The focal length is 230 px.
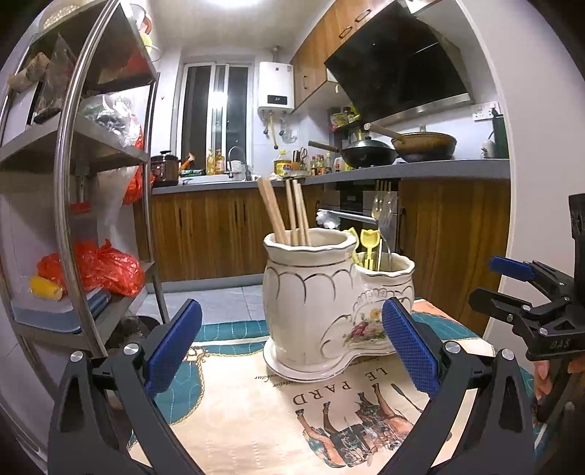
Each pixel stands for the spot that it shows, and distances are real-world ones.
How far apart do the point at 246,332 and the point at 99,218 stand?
957 mm

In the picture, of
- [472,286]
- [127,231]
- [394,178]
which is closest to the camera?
[472,286]

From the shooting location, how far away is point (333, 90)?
1.463 metres

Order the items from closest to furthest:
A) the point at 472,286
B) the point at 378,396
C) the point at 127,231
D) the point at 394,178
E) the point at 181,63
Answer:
the point at 378,396 < the point at 472,286 < the point at 394,178 < the point at 127,231 < the point at 181,63

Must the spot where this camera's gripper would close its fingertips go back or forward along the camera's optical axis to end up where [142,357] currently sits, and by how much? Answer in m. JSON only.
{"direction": "back", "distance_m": 0.069}

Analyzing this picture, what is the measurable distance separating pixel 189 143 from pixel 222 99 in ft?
1.958

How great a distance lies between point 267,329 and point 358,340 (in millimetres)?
133

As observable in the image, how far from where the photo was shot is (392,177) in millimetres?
656

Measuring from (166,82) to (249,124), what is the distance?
999mm

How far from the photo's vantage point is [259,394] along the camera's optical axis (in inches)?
7.43

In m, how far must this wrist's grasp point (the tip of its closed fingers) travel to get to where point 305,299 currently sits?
0.047

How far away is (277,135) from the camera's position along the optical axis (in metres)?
2.077

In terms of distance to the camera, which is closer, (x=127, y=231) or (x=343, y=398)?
(x=343, y=398)

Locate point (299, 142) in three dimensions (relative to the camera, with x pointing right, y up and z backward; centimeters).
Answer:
(9.9, 98.0, -212.3)

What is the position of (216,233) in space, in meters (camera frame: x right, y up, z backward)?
(-0.525, 0.043, -1.556)

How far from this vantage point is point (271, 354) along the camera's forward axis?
0.225 meters

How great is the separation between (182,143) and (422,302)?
92.07 inches

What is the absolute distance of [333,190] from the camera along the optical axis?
1.097 m

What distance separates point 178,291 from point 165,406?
1.585 m

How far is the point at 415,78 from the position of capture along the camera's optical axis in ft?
2.759

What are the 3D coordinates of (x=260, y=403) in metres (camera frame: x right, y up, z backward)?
(-0.028, -0.160, -0.175)

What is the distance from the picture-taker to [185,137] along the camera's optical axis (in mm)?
1942

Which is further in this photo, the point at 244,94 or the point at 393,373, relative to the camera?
the point at 244,94

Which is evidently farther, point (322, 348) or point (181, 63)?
point (181, 63)

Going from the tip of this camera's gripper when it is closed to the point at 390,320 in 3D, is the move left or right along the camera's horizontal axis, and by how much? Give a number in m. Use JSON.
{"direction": "right", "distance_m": 0.048}

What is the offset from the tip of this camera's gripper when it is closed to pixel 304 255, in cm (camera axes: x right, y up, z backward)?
(1.1, 2.3, -4.1)

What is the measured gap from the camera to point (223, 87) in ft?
6.388
